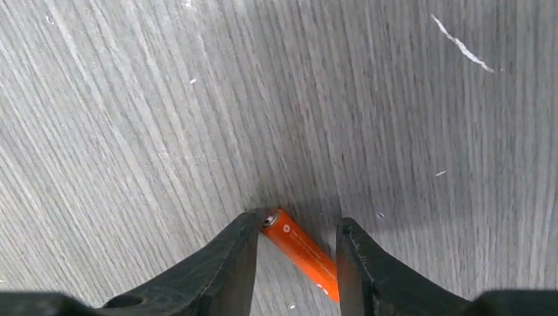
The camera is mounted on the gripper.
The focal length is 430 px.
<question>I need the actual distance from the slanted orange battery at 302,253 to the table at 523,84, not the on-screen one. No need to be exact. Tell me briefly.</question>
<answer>Close to 9 centimeters.</answer>
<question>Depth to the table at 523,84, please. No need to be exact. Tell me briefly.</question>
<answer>Roughly 13 centimeters from the viewpoint.</answer>
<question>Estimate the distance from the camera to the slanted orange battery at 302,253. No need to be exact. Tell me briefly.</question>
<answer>15 centimeters or so.</answer>
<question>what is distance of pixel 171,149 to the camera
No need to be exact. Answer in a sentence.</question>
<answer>That's 14 centimeters.</answer>
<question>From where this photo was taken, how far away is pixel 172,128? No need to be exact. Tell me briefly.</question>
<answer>Depth: 14 centimeters.</answer>
